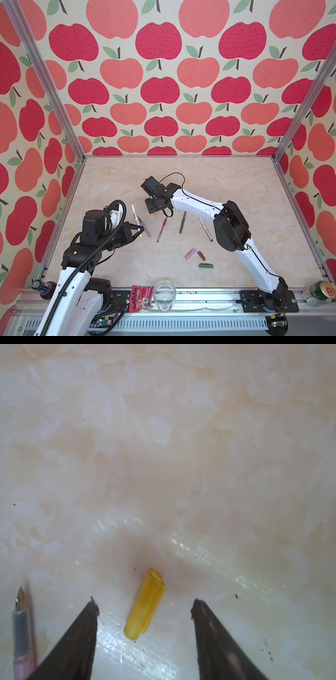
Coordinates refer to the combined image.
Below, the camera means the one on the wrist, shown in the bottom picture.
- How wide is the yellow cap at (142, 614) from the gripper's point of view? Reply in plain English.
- Edge to edge, the yellow cap at (142, 614) spans 0.6 inches.
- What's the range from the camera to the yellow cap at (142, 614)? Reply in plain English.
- The distance between the lens and the yellow cap at (142, 614) is 5.0 inches.
